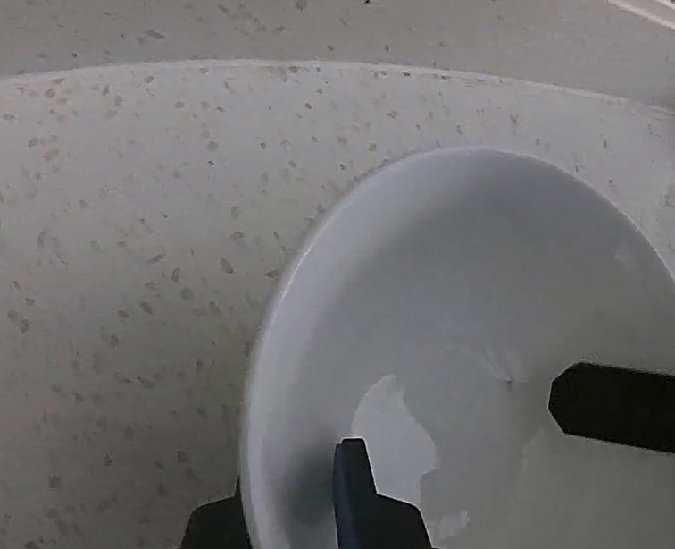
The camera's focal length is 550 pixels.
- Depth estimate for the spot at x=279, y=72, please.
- 0.183 m
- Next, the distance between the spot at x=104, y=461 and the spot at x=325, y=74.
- 0.146 m
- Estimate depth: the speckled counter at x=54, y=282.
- 0.135 m
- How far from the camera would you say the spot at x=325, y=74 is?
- 0.190 m
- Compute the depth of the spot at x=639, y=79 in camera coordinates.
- 0.258 m
